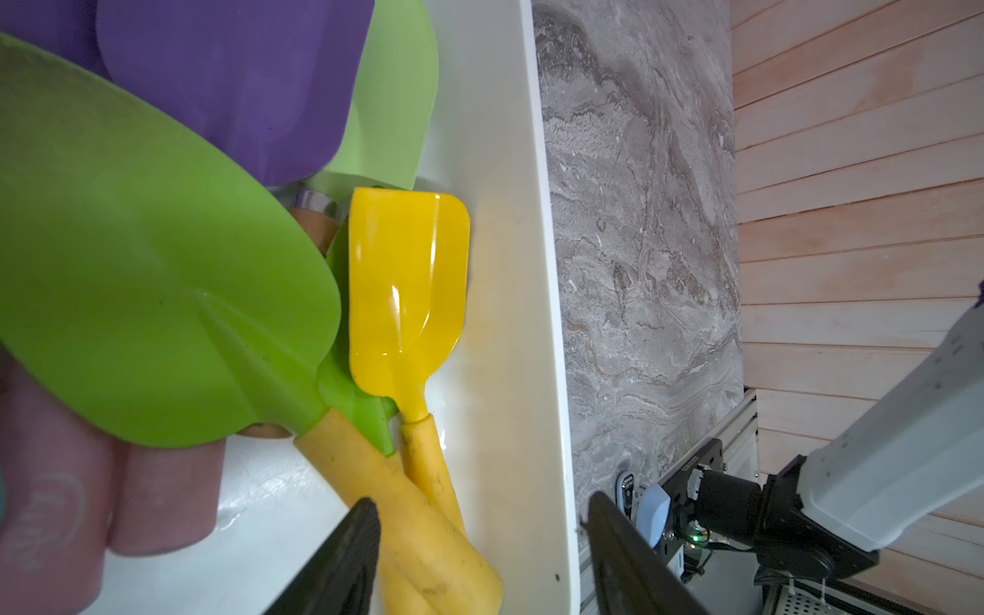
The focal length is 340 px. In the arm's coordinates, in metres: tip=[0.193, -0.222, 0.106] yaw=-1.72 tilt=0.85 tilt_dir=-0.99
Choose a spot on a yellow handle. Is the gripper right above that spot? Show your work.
Yellow handle: at (432, 554)
Spot straight below the gripper: (377, 446)
Offset right in the picture ≈ -0.005 m, after correcting for the viewing angle (in raw pixels, the point is right of the landing spot)
Offset up in the picture ≈ -0.018 m
Picture right, in the arm's axes = (cos(yaw), sin(yaw)) = (cos(-1.72), sin(-1.72)) = (-0.149, -0.989)
Picture up, in the arm's axes = (-sin(yaw), cos(yaw)) = (0.989, -0.149)
Move = offset right × picture right + offset up × picture up = -0.005 × (-0.149, -0.989) + (-0.018) × (0.989, -0.149) = (-0.017, 0.008) m
Target = tip + move = (0.193, -0.222) + (-0.017, 0.008) = (0.176, -0.214) m
Length of the move = √((-0.017)² + 0.008²) = 0.019 m
Lined up (within 0.02 m)? 0.019 < 0.02, so yes
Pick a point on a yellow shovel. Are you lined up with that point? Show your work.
Yellow shovel: at (408, 229)
Spot straight below the gripper: (377, 446)
Offset right in the picture ≈ 0.007 m
Offset up in the picture ≈ 0.087 m
Picture right, in the arm's axes = (cos(yaw), sin(yaw)) = (cos(-1.72), sin(-1.72)) = (-0.149, -0.989)
Picture up, in the arm's axes = (-sin(yaw), cos(yaw)) = (0.989, -0.149)
Move = offset right × picture right + offset up × picture up = 0.007 × (-0.149, -0.989) + 0.087 × (0.989, -0.149) = (0.085, -0.020) m
Target = tip + move = (0.193, -0.222) + (0.085, -0.020) = (0.278, -0.242) m
Length of the move = √(0.085² + (-0.020)²) = 0.087 m
Lined up (within 0.02 m)? 0.087 ≥ 0.02, so no
